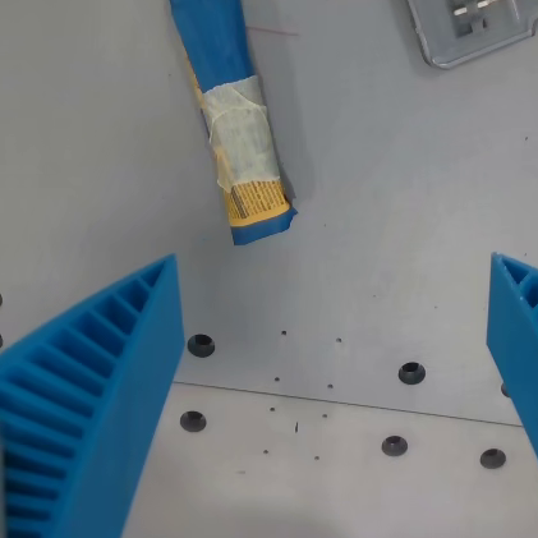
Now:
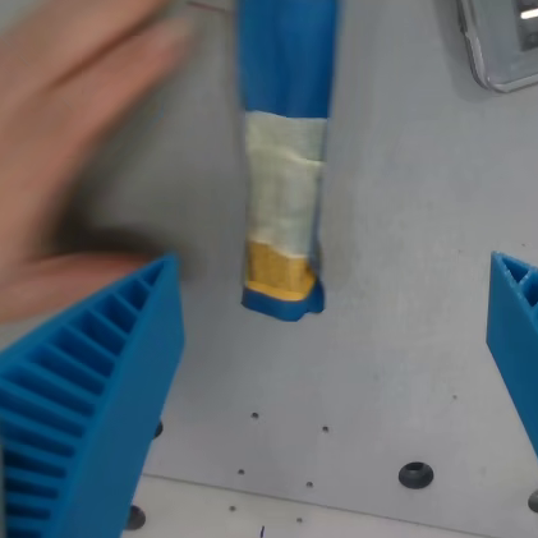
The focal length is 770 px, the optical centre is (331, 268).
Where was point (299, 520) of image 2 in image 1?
[325, 416]
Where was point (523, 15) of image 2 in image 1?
[455, 13]
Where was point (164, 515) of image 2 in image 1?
[219, 419]
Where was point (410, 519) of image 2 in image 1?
[411, 409]
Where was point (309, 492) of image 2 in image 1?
[331, 392]
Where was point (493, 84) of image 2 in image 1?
[438, 64]
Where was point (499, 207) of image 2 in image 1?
[454, 156]
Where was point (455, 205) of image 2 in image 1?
[421, 157]
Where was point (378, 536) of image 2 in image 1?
[387, 425]
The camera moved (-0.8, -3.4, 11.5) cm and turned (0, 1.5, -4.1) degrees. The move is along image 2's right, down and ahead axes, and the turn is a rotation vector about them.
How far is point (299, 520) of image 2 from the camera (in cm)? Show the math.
Same point in image 1: (325, 416)
Lens distortion: small
Corrected for the turn = (325, 416) rotated by (0, -1.5, 4.1) degrees = (294, 415)
Disparity in y = 415 - 520 = -105 px
Pixels from centre = 415 - 268 = 147 px
Depth = (focal length · move down - pixels from centre · move ahead) / disparity = (770 · (-3.4) - 147 · 11.5) / (-105) = (-2618 - 1690.5) / (-105) = -4308.5 / (-105) = 41.0 cm
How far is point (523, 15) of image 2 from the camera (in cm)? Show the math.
Same point in image 1: (455, 13)
Lens distortion: small
Corrected for the turn = (455, 13) rotated by (0, -1.5, 4.1) degrees = (452, 23)
Disparity in x = 452 - 523 = -71 px
Pixels from centre = 452 - 331 = 121 px
Depth = (focal length · move right - pixels from centre · move ahead) / disparity = (770 · (-0.8) - 121 · 11.5) / (-71) = (-616 - 1391.5) / (-71) = -2007.5 / (-71) = 28.3 cm
